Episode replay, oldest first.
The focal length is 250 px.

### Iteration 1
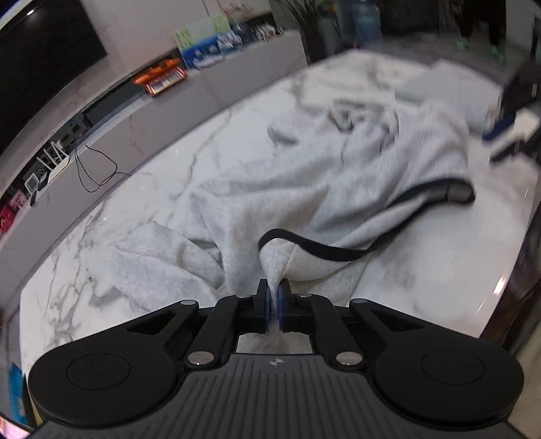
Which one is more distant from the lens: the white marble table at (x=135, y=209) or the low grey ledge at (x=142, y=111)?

the low grey ledge

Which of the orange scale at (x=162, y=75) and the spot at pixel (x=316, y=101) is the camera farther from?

the orange scale at (x=162, y=75)

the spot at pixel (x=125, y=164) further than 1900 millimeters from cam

no

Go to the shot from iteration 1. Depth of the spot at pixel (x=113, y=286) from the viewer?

290 millimeters


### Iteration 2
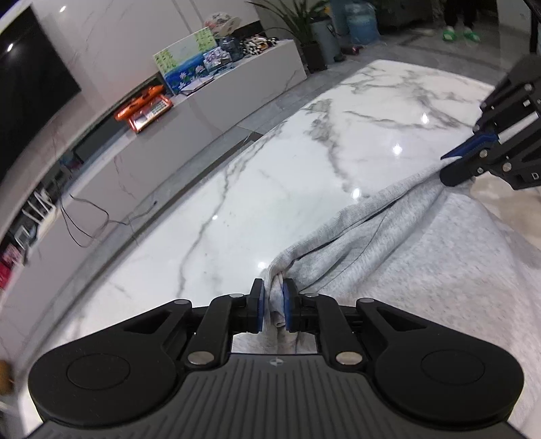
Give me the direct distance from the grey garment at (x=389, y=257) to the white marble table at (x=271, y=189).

152 millimeters

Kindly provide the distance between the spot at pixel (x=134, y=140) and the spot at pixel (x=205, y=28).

804 millimeters

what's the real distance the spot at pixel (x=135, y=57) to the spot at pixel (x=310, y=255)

1487 millimeters

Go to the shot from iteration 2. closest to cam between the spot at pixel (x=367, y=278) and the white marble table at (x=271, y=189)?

the spot at pixel (x=367, y=278)

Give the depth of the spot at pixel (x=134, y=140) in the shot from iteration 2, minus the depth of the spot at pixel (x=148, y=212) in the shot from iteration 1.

681 millimeters


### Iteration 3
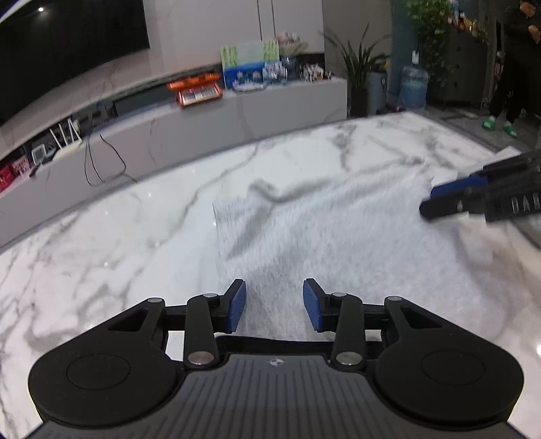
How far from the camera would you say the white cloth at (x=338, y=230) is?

191 millimeters

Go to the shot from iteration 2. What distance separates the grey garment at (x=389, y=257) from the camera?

176 millimeters

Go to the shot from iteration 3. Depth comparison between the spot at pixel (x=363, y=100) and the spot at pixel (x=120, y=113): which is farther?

the spot at pixel (x=363, y=100)

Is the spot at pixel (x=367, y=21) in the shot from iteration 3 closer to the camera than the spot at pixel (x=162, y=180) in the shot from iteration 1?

no

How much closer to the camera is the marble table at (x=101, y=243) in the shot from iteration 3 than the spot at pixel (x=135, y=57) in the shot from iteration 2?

735 millimeters

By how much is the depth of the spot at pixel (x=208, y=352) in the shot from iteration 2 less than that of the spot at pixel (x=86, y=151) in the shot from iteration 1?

1001 millimeters

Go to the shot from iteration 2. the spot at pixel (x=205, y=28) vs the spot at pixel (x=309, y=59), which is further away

the spot at pixel (x=309, y=59)

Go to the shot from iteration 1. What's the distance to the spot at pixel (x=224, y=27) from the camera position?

1270 millimeters

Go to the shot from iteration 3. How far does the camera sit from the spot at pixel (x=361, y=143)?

413 millimeters

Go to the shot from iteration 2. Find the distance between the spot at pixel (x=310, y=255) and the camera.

171 millimeters

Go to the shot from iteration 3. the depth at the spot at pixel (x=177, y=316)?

87 millimeters

